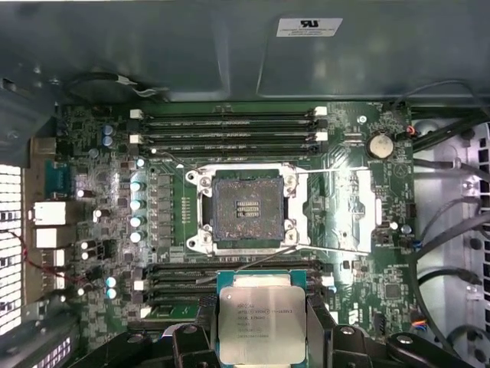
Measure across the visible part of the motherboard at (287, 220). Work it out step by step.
True size: about 28.3 cm
Edge pixels: (76, 227), (414, 216)
Size in pixels = sqrt((414 - 76)^2 + (227 - 216)^2) = 338 px
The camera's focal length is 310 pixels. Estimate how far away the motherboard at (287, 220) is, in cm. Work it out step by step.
Distance from the camera = focal length * true size / size in pixels = 310 * 28.3 / 338 = 26.0 cm
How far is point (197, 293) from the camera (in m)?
0.249
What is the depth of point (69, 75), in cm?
19.8
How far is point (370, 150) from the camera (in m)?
0.253
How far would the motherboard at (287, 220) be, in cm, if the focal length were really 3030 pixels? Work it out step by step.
Distance from the camera = focal length * true size / size in pixels = 3030 * 28.3 / 338 = 253.7 cm
